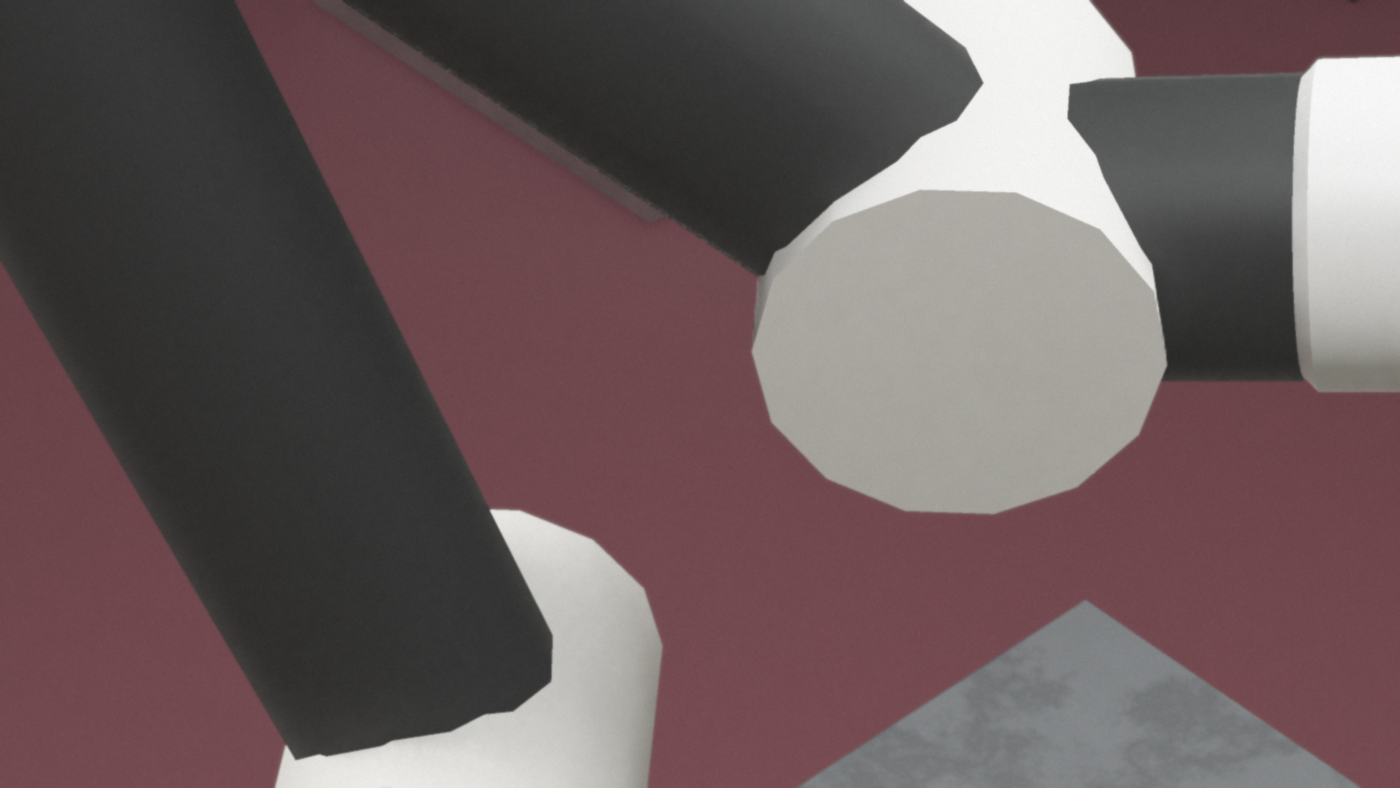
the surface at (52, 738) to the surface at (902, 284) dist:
147 cm.
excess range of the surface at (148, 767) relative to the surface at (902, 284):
135 cm.
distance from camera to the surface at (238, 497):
56 cm.
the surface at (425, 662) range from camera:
59 cm.
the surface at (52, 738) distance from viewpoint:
194 cm.
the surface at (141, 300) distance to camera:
54 cm.
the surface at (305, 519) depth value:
57 cm.
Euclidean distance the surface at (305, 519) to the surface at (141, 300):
6 cm.
